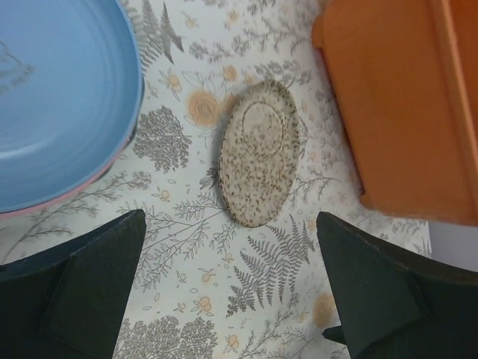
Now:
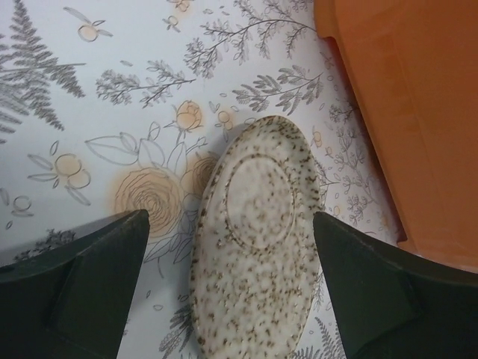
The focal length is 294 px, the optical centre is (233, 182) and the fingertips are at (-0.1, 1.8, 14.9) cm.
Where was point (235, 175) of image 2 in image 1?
[250, 109]
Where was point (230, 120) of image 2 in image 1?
[251, 81]
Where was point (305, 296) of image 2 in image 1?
[283, 192]
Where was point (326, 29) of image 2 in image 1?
[317, 42]
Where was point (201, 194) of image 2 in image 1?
[230, 113]
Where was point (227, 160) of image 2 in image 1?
[246, 95]
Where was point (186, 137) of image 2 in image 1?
[226, 83]
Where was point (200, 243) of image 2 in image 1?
[227, 133]
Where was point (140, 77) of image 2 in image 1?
[209, 48]
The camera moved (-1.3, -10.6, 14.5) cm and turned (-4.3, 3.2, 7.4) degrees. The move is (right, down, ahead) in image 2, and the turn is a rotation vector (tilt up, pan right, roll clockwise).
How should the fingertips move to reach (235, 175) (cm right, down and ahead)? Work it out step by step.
In image 1: (250, 109)
Lens distortion: small
Without the rotation = (250, 109) rotated by (4.3, -3.2, -7.4) degrees = (223, 85)
Disparity in y = 85 − 175 = -90 px
Pixels from centre = 85 − 182 = -97 px
Depth = (focal length × move down − pixels from centre × move ahead) / disparity = (294 × (-10.6) − (-97) × 14.5) / (-90) = (-3116.4 − (-1406.5)) / (-90) = -1709.9 / (-90) = 19.0 cm
Right of the camera = (x − centre x) × depth / focal length = (235 − 233) × 19.0 / 294 = 0.1 cm
Down from the camera = (y − centre y) × depth / focal length = (175 − 182) × 19.0 / 294 = -0.5 cm
From the fingertips = (right, down, depth) − fingertips = (0.1, -0.5, 19.0) − (-0.1, 1.8, 14.9) = (0.2, -2.3, 4.1) cm
Between the fingers? no
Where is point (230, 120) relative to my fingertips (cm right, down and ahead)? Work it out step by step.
In image 1: (251, 81)
Lens distortion: small
Without the rotation = (251, 81) rotated by (4.3, -3.2, -7.4) degrees = (220, 55)
Disparity in y = 55 − 120 = -65 px
Pixels from centre = 55 − 182 = -127 px
Depth = (focal length × move down − pixels from centre × move ahead) / disparity = (294 × (-10.6) − (-127) × 14.5) / (-65) = (-3116.4 − (-1841.5)) / (-65) = -1274.9 / (-65) = 19.6 cm
Right of the camera = (x − centre x) × depth / focal length = (230 − 233) × 19.6 / 294 = -0.2 cm
Down from the camera = (y − centre y) × depth / focal length = (120 − 182) × 19.6 / 294 = -4.1 cm
From the fingertips = (right, down, depth) − fingertips = (-0.2, -4.1, 19.6) − (-0.1, 1.8, 14.9) = (-0.1, -5.9, 4.7) cm
Between the fingers? no
